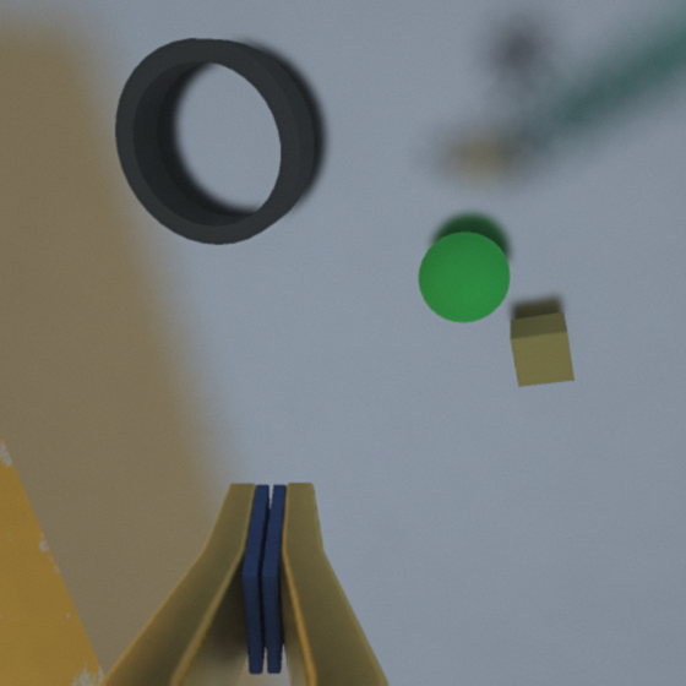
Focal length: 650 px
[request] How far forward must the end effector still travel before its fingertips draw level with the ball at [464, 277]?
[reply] 17.6 centimeters
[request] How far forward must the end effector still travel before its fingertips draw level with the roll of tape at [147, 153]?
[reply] 24.7 centimeters
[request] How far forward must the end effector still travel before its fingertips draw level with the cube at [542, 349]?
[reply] 18.1 centimeters
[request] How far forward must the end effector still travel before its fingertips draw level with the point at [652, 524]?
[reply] 18.7 centimeters
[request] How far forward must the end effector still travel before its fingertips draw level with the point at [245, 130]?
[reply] 24.7 centimeters
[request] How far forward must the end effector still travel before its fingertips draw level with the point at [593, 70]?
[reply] 20.5 centimeters
